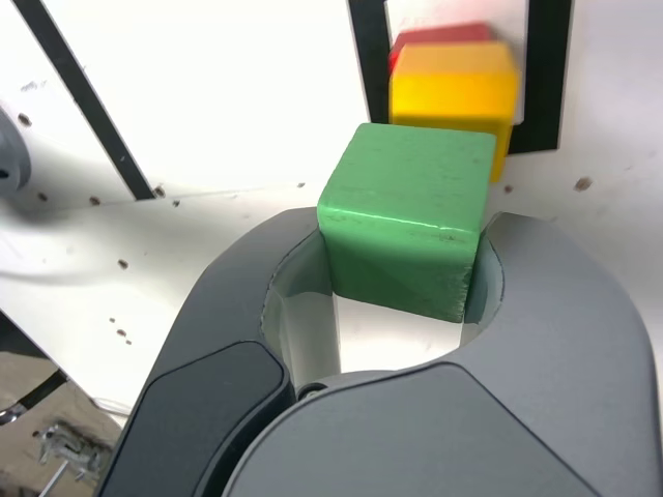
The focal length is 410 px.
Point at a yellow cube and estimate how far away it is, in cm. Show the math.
Pixel: (450, 87)
Edge pixels: (390, 91), (512, 114)
Size in the image = √((512 - 390)² + (114 - 91)²) = 124 px
Actual size ≈ 3.9 cm
Depth = focal length · actual size / size in the image = 410 · 3.9 / 124 = 12.9 cm
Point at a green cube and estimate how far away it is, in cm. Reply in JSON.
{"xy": [401, 204], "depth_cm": 9.8}
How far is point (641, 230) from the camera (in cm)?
23.2
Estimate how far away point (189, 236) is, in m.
0.320
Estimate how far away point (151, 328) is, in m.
0.420
